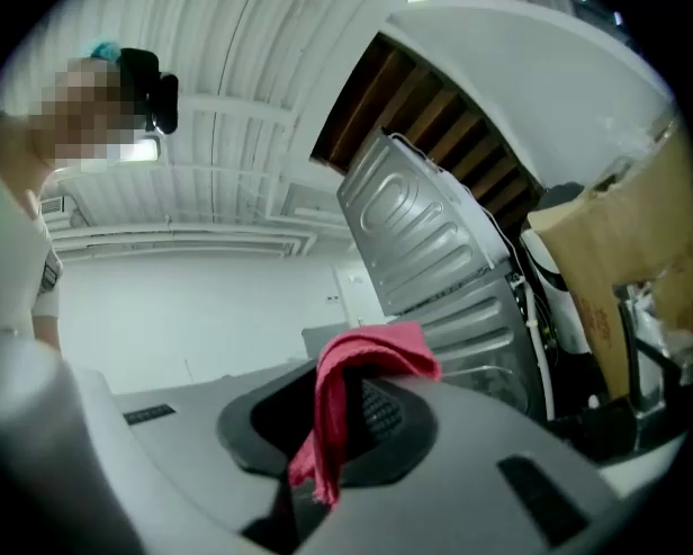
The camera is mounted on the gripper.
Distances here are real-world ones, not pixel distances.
How far does the spot at pixel 294,301 sit from the spot at pixel 295,271?
approx. 0.44 meters
How long would a straight line from the spot at pixel 195,194 to the spot at pixel 284,258 be?
approx. 1.39 meters
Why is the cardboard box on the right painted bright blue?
The cardboard box isn't blue; it's plain brown.
Taking depth into account, what's the distance between the cloth @ 334,387 and the spot at pixel 345,247?
approx. 2.94 meters
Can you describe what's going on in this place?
This is a fisheye view of a white-walled room with a ribbed white ceiling and exposed pipes. A pinkish-red cloth is draped over a dark opening in a smooth grey surface, and a person stands at the left. On the right are ridged grey metal panels, a cardboard box and some cables.
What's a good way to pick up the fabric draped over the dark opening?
Pinch a fold and lift gently.
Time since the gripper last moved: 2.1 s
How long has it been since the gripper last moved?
It has been 2.1 seconds since the gripper last moved.
Please compute the straight-line distance between the spot at pixel 201,240 and the spot at pixel 209,251.
approx. 0.21 meters
